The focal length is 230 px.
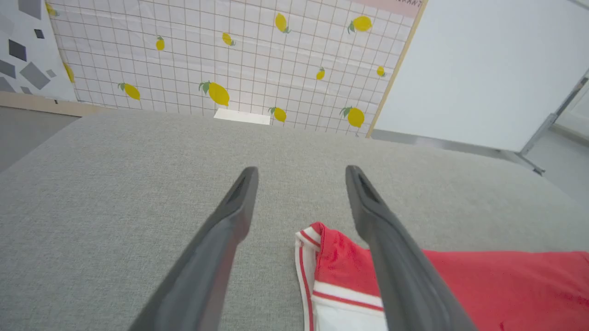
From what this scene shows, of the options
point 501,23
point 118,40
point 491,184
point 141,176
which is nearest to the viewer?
point 141,176

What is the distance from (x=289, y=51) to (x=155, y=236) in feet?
2.541

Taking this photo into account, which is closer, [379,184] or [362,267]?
[362,267]

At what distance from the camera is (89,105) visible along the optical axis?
0.907m

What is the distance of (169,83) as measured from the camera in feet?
2.863

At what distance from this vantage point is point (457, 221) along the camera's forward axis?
1.052 feet

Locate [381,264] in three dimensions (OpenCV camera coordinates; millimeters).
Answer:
(27, 33, 68)

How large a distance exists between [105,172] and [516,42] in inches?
61.24

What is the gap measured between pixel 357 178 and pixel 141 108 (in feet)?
3.565

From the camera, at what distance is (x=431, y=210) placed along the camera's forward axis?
326 millimetres

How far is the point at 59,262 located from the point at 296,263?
21.7 centimetres

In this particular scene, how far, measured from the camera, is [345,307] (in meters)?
0.189

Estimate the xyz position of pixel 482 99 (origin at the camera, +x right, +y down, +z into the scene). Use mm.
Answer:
(1003, -304, 1152)

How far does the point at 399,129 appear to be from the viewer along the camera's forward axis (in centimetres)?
123.7

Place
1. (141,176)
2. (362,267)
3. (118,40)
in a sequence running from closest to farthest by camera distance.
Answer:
(362,267) → (141,176) → (118,40)

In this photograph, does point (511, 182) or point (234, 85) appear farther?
point (234, 85)

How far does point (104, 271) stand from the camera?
0.191 m

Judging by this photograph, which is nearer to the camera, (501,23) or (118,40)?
(118,40)

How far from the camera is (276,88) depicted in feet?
2.971

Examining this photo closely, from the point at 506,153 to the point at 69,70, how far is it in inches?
92.04

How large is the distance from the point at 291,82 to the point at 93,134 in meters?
0.681

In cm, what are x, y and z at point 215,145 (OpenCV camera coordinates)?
(-12.5, -1.9, 36.1)

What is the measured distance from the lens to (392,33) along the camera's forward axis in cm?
80.7
